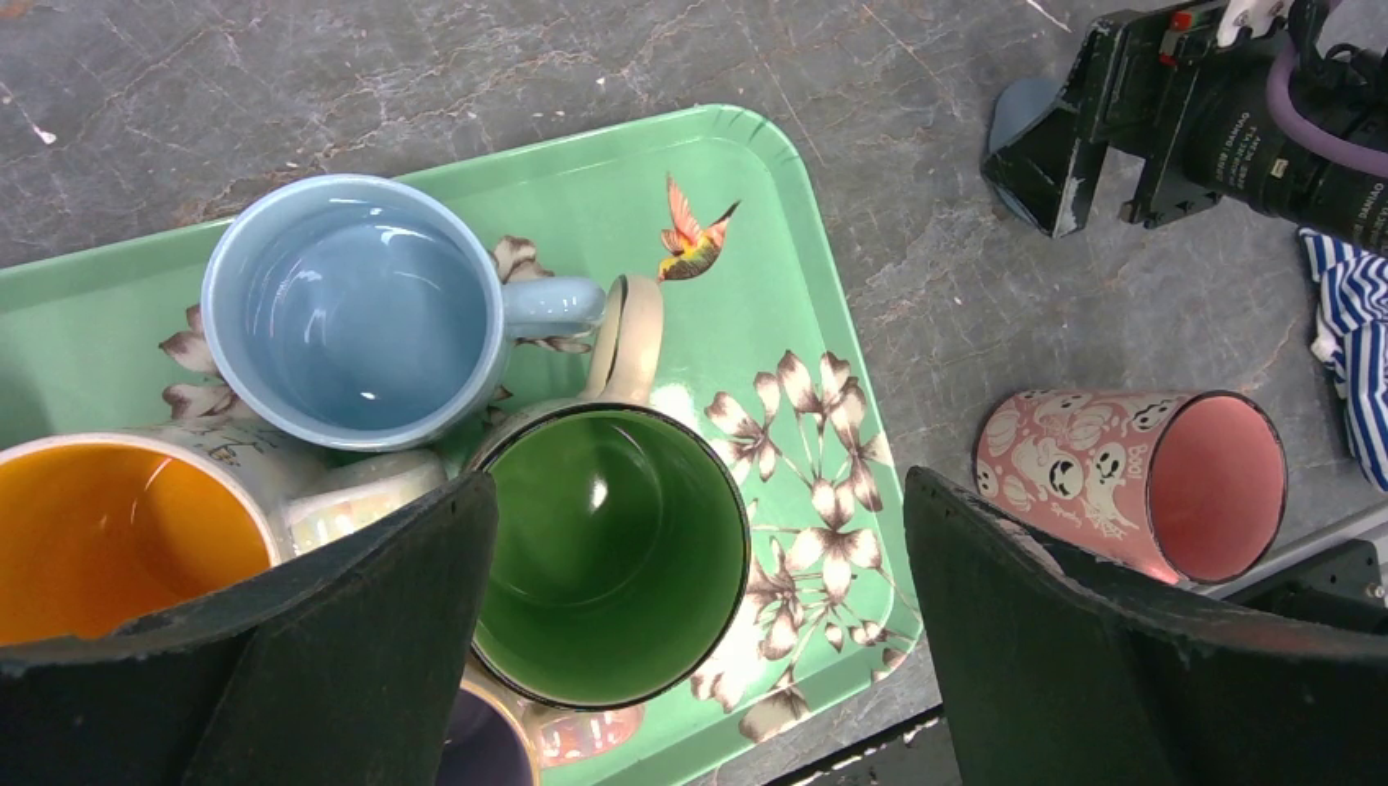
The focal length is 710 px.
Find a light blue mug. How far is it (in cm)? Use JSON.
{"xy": [364, 318], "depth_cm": 30.5}
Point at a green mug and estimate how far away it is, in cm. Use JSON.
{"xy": [624, 549], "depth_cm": 33.0}
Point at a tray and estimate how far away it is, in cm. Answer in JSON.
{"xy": [565, 192], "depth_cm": 33.5}
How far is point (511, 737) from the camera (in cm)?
22.4
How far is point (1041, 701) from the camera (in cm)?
8.8
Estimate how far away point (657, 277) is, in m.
0.349
